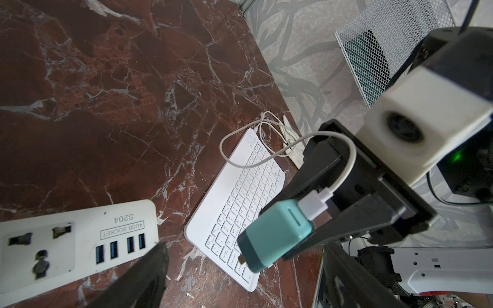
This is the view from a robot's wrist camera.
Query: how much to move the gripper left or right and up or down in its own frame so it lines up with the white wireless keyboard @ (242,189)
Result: To center the white wireless keyboard @ (242,189) on the tool axis, the gripper moves 0.005 meters left and 0.112 meters down.
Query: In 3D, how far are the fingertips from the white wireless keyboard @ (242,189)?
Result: The gap between the jaw tips and the white wireless keyboard is about 0.223 meters.
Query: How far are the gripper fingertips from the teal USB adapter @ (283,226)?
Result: The distance separating the teal USB adapter @ (283,226) from the fingertips is 0.030 meters.
